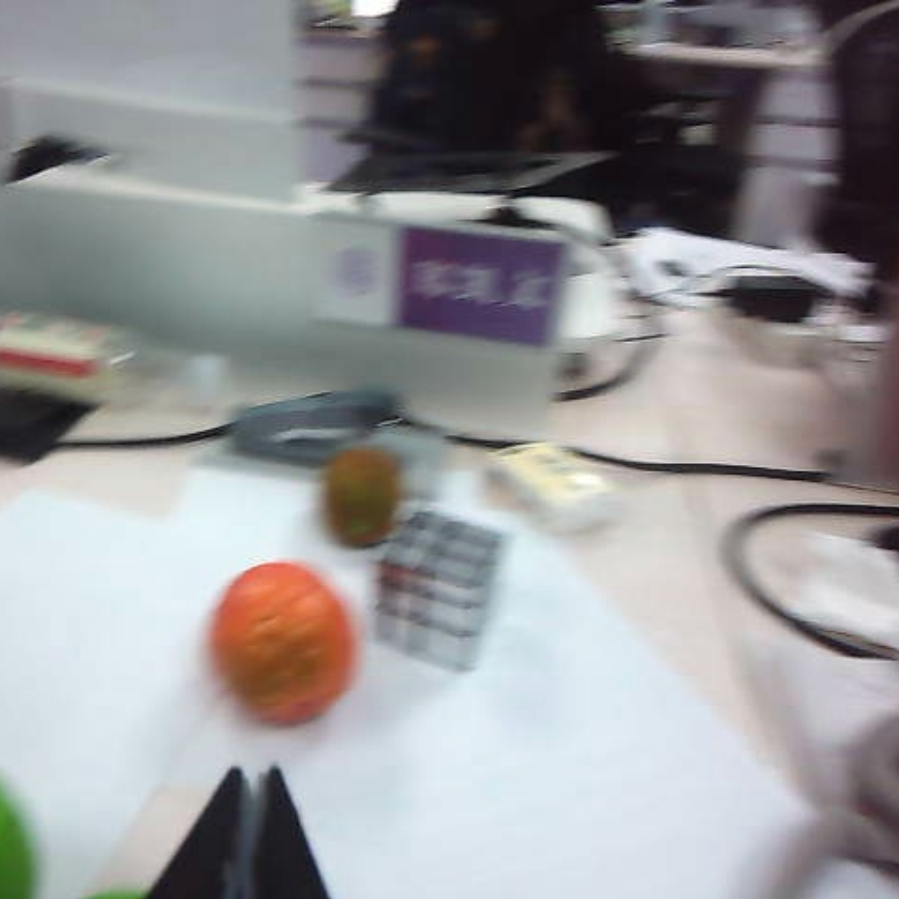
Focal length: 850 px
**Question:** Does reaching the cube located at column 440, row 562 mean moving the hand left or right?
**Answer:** right

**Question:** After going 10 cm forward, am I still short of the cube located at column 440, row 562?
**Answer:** Yes

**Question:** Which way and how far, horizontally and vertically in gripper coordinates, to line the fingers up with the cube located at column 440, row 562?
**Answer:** Right 6.0 cm, down 20.5 cm

